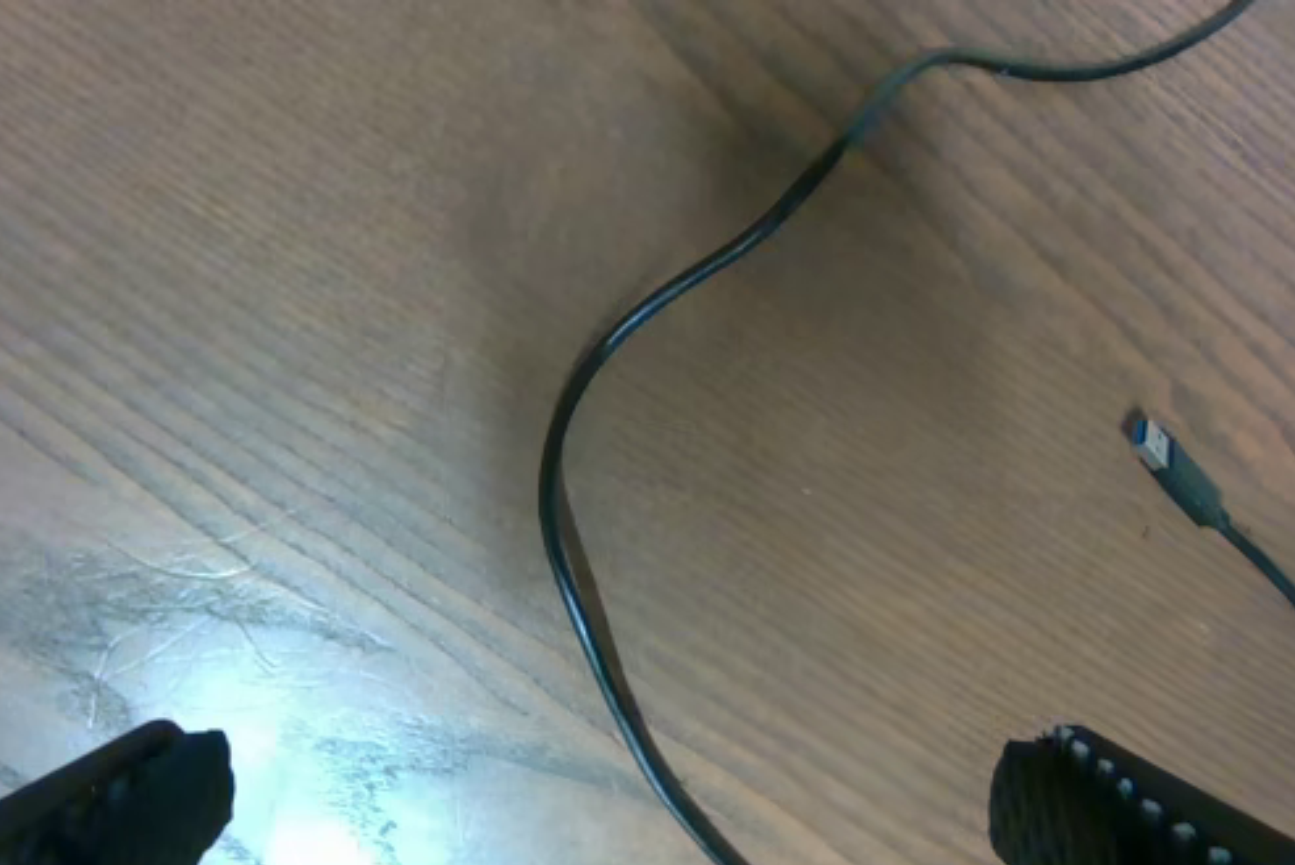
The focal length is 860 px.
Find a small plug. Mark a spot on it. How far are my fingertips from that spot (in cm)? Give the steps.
Where the fingertips would meet: pixel (608, 777), depth ≈ 9.5 cm
Small plug: pixel (1175, 471), depth ≈ 27.7 cm
Forward = object depth - fingertip depth = 27.7 - 9.5 = 18.2 cm
Right of the fingertips ≈ 18.4 cm
Down from the fingertips ≈ -3.5 cm
Total distance = sqrt(forward^2 + right^2 + down^2) = sqrt(18.2^2 + 18.4^2 + (-3.5)^2) = 26.1 cm
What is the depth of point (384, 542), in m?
0.24
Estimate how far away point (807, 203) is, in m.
0.26
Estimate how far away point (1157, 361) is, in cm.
27.7
